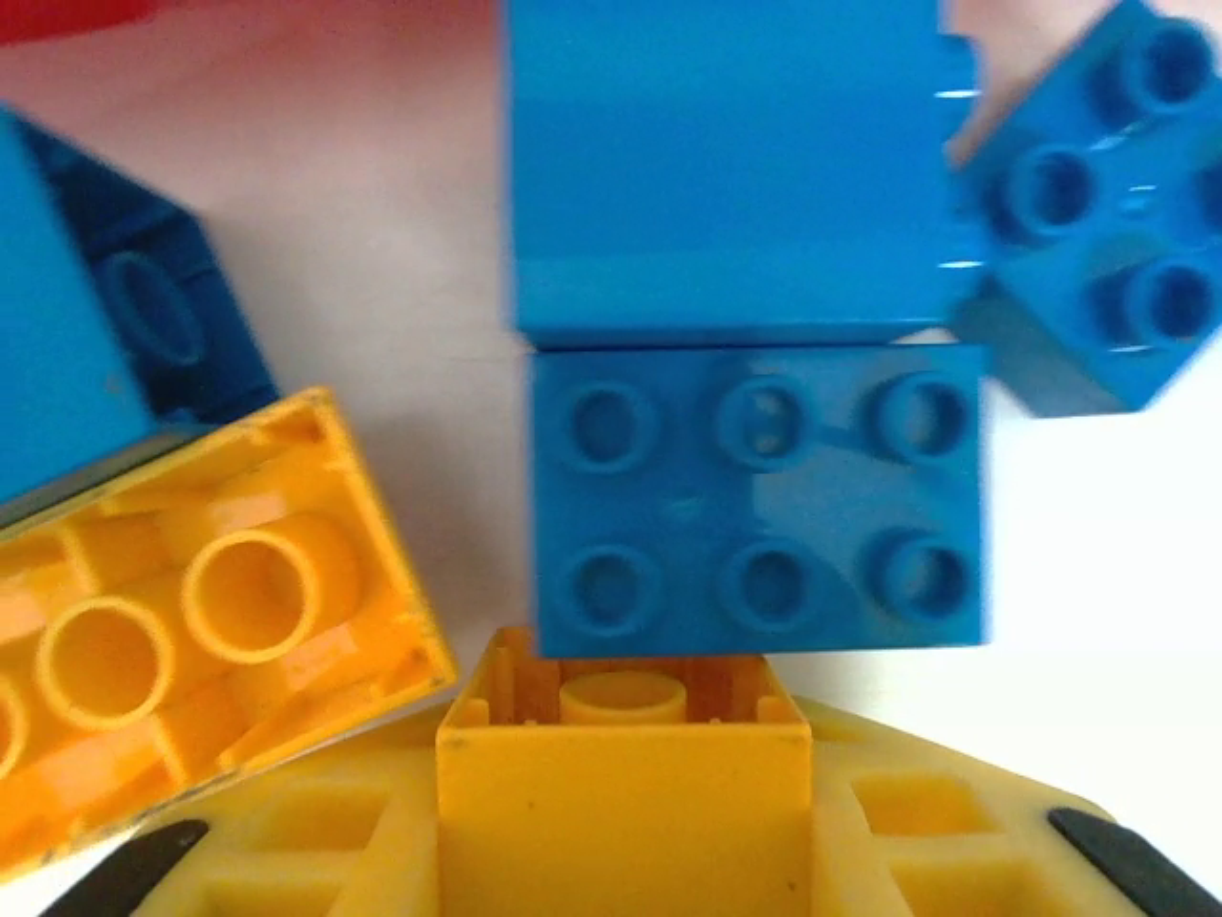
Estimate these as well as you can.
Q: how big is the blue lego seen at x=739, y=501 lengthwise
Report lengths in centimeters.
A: About 4.3 cm.
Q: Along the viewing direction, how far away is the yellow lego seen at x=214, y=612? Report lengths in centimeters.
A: Roughly 7.4 cm from the viewpoint.
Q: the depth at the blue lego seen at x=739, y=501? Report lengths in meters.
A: 0.073 m.
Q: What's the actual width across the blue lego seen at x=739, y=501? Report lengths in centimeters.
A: I'd put it at 2.9 cm.
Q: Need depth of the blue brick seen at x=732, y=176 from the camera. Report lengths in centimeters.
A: Close to 6.3 cm.
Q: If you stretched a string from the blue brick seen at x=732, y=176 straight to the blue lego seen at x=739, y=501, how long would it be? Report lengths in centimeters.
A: I get 3.0 cm.
